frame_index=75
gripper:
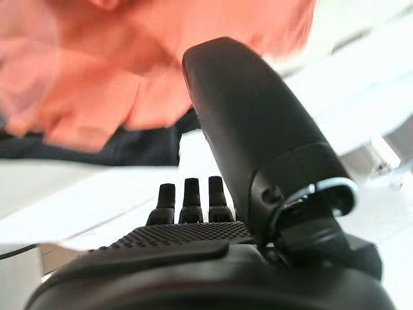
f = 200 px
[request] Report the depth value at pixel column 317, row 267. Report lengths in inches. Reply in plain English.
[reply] Around 1.9 inches.
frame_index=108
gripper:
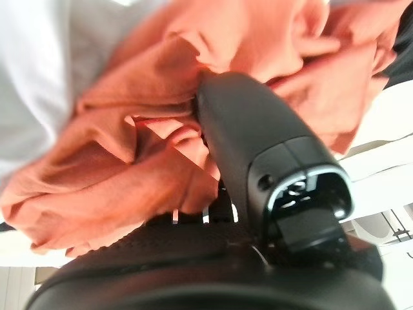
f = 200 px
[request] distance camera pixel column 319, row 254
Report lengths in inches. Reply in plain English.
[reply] About 1.9 inches.
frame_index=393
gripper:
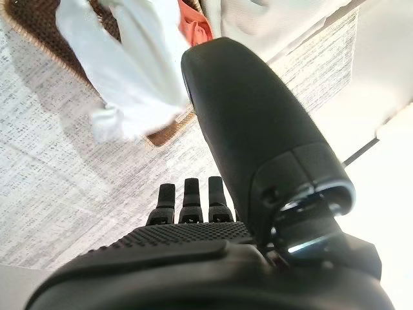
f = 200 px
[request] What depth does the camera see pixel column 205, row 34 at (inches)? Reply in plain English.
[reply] Maybe 18.6 inches.
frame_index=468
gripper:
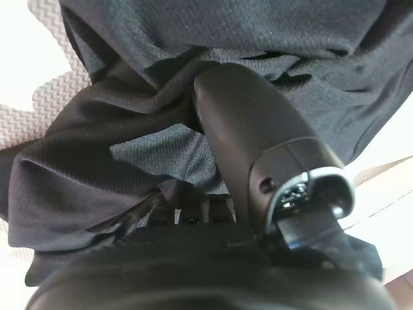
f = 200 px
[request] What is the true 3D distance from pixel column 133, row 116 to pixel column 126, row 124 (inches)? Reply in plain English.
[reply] 0.2 inches
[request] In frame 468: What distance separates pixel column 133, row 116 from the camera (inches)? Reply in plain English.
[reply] Roughly 4.3 inches.
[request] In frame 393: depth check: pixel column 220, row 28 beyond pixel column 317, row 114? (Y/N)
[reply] N
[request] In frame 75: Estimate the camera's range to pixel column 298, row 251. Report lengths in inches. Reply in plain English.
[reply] Close to 1.9 inches.
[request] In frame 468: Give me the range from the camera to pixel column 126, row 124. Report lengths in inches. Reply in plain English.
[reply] The camera is 4.3 inches from pixel column 126, row 124.
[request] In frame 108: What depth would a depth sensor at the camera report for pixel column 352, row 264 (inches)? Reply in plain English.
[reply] Roughly 1.9 inches from the viewpoint.
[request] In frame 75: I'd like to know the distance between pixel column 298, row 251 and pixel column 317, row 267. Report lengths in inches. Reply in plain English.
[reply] My estimate is 0.2 inches.
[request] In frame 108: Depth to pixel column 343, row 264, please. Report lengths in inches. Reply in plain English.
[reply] Its depth is about 1.9 inches.
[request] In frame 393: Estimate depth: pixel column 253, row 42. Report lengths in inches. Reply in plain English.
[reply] It's 18.6 inches away.
